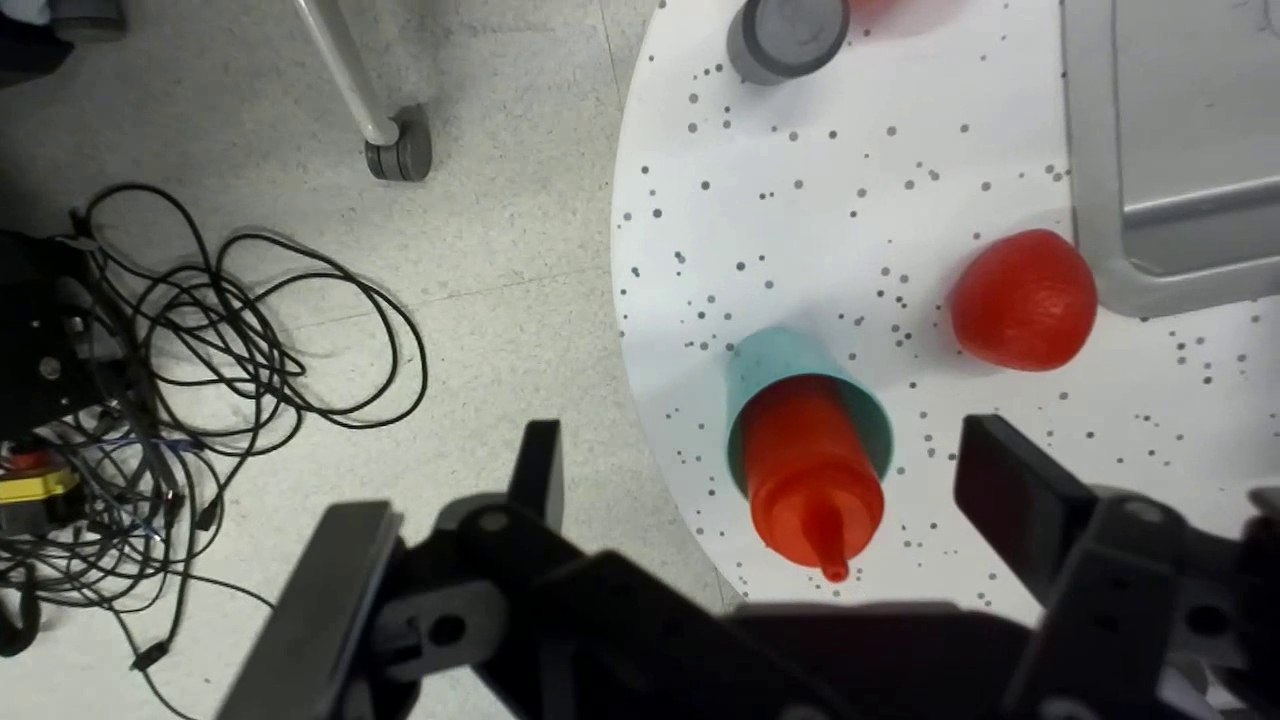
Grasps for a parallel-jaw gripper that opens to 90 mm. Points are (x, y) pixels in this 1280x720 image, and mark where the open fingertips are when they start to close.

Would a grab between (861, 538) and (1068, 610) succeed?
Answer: No

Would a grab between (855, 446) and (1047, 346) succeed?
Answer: No

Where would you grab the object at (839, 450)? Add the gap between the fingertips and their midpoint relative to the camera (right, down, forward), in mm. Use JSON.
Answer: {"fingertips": [[711, 422], [928, 541]], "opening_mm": 68, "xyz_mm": [49, 33, 196]}

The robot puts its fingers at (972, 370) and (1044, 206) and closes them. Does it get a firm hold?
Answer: Yes

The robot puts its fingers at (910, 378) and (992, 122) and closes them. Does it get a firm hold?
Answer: No

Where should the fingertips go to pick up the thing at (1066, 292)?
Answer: [[964, 200], [1067, 386]]

